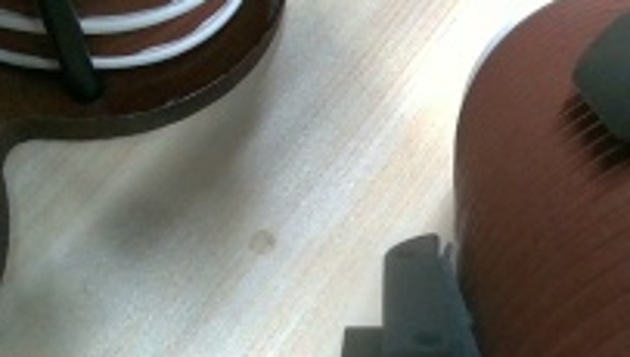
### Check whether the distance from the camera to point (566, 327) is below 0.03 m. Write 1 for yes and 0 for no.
0

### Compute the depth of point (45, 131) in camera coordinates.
0.166 m

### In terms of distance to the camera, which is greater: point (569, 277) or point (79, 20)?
point (79, 20)

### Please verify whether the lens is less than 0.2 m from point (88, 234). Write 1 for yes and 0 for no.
1

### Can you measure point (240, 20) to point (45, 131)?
0.054 m

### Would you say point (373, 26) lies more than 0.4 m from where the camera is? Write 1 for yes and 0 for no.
0

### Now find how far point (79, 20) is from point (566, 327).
0.115 m

